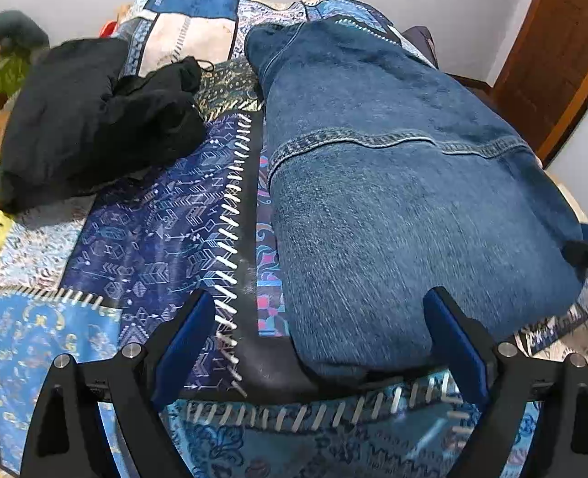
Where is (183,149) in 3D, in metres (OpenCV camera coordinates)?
(-0.103, -0.080, 0.234)

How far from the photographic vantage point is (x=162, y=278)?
177mm

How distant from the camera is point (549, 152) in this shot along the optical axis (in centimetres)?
78.6

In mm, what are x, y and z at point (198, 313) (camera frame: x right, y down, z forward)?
(-37, 29, 101)

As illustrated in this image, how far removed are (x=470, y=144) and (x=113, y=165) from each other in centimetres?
29.7

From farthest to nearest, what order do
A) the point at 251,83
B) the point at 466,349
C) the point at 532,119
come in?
the point at 532,119 > the point at 251,83 > the point at 466,349

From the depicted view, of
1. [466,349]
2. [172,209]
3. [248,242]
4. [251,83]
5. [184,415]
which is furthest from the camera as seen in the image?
[251,83]

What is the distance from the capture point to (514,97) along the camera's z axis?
134.7 cm

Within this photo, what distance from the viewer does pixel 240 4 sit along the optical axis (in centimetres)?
47.1

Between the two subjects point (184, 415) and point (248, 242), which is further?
point (248, 242)

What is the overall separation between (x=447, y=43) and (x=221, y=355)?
79.45 inches

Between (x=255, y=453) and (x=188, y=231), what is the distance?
0.145 meters

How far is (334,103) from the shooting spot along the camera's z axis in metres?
0.173

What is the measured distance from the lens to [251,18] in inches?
18.57

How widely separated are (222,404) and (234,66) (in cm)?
36.8

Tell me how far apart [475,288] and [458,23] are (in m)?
1.942

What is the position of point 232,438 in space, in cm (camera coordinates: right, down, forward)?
(-3.3, 10.1, 11.3)

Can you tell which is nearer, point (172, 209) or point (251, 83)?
point (172, 209)

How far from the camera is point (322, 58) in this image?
19.8 cm

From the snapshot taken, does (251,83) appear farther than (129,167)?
Yes

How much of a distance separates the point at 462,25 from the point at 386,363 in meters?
2.013

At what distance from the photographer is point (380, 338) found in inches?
4.04

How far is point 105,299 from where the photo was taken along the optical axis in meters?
0.195
